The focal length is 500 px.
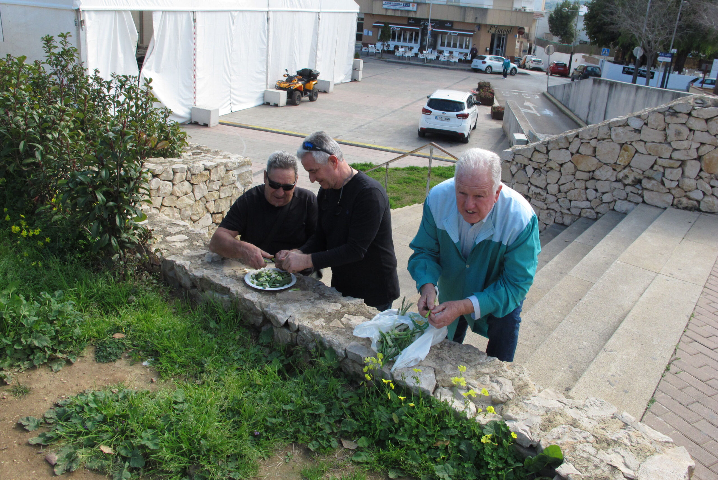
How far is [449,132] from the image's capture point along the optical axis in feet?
51.6

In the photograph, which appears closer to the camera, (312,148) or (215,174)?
(312,148)

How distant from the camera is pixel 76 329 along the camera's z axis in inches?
124

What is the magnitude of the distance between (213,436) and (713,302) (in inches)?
187

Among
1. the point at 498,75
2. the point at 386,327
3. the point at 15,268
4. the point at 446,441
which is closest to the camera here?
the point at 446,441

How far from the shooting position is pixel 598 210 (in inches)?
330

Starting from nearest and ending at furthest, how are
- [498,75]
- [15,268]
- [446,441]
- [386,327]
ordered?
[446,441] < [386,327] < [15,268] < [498,75]

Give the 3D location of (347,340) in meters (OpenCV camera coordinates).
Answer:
(-0.07, 0.60, 2.97)

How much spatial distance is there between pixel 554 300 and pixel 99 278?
421 centimetres

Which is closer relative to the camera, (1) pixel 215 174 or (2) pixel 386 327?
(2) pixel 386 327

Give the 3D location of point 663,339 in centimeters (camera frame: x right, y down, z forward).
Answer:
(244, 79, 400)

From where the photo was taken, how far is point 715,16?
24.7 meters

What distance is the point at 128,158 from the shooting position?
3.62 m

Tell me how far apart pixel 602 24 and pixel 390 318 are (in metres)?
41.6

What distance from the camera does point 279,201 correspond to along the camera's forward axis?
3.71 metres

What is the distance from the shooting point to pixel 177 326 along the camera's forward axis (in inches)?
129

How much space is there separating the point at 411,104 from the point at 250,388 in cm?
2063

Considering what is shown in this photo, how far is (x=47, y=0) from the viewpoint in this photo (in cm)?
1102

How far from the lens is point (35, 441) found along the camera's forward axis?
8.02ft

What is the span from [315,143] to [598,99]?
1646 cm

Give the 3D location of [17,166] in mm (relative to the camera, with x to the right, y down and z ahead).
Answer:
(-3127, -670, 4570)

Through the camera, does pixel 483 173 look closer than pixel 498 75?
Yes

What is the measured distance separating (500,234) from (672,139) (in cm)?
614
